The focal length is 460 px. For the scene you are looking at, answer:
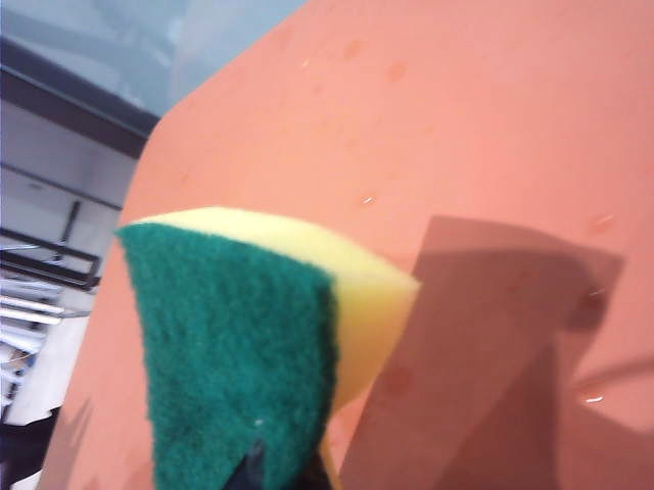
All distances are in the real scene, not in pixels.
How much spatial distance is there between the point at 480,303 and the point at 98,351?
38.3 cm

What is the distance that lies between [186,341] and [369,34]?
223 mm

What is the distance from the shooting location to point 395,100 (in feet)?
0.748

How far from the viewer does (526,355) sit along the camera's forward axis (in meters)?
0.141

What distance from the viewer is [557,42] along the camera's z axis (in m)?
0.171

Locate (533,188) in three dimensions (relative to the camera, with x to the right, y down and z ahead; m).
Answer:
(0.068, -0.019, 0.158)

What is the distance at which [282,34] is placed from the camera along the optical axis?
353 millimetres

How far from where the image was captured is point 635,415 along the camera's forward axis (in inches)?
4.57

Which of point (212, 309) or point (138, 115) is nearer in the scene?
point (212, 309)

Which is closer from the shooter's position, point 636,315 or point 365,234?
point 636,315

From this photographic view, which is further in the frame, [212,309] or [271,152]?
[271,152]

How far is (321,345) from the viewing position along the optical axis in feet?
0.279

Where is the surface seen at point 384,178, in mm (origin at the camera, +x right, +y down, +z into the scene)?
(24, -30, 216)

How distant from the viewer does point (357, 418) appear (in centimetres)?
18.0

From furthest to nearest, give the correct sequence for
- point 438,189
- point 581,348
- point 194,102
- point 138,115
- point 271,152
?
1. point 138,115
2. point 194,102
3. point 271,152
4. point 438,189
5. point 581,348

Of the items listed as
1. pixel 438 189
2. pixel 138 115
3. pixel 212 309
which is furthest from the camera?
pixel 138 115

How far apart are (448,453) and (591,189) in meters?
0.094

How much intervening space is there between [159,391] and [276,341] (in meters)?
0.039

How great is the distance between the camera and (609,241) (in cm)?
13.5

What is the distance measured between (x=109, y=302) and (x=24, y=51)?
34.6 centimetres

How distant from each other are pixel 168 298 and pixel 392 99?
6.58 inches

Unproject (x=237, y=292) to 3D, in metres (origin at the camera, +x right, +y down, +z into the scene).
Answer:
(-0.019, 0.010, 0.091)

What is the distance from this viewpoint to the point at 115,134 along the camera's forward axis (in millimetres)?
617
